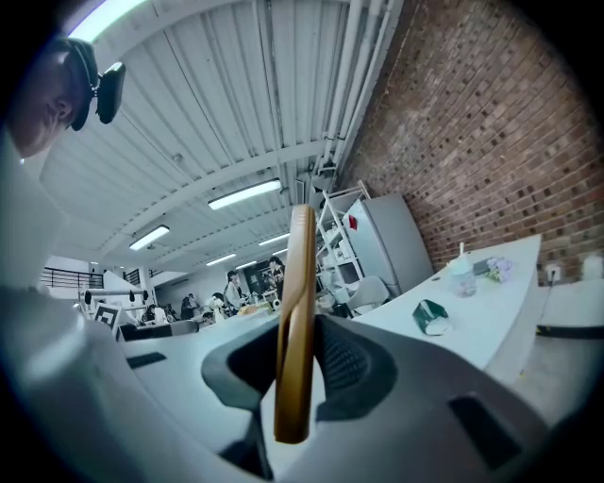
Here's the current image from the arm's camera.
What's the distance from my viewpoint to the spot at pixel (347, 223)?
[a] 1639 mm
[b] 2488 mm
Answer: a
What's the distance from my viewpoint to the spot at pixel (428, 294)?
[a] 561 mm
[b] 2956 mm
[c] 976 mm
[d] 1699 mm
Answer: a
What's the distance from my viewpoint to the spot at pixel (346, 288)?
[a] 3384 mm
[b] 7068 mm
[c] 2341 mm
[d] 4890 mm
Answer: c
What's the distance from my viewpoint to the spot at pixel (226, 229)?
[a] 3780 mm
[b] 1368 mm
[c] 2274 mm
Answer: a
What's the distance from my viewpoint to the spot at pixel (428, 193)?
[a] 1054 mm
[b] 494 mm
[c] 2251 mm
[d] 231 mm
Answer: a
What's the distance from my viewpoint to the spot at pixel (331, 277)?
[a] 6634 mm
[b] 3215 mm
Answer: b
